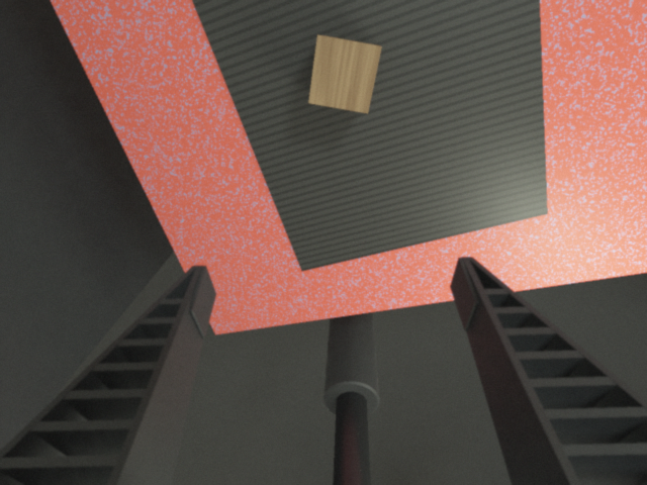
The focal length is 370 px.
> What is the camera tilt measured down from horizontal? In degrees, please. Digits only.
61
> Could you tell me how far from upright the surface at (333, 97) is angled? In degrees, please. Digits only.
90
